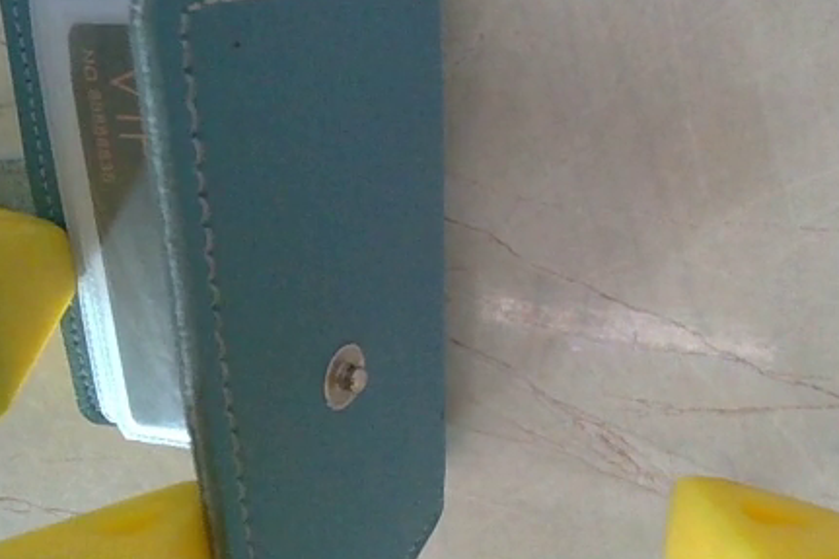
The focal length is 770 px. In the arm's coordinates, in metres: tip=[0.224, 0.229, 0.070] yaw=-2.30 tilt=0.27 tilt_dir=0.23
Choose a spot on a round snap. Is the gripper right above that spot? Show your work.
Round snap: pixel (343, 378)
Spot straight below the gripper: (513, 320)
Offset right in the image ≈ -0.019 m
Offset up in the image ≈ 0.008 m, ignoring height (the point only appears below the landing spot because of the viewpoint)
Image right, in the arm's axes = (cos(yaw), sin(yaw)) = (cos(-2.30), sin(-2.30)) = (-0.666, -0.746)
Image up, in the arm's axes = (-sin(yaw), cos(yaw)) = (0.746, -0.666)
Move = offset right * image right + offset up * image up = -0.019 * (-0.666, -0.746) + 0.008 * (0.746, -0.666) = (0.019, 0.009) m
Goal = tip + move = (0.224, 0.229) + (0.019, 0.009) = (0.243, 0.238) m
Distance to move = sqrt(0.019^2 + 0.009^2) = 0.021 m
Lined up (within 0.02 m)? 0.021 >= 0.02, so no
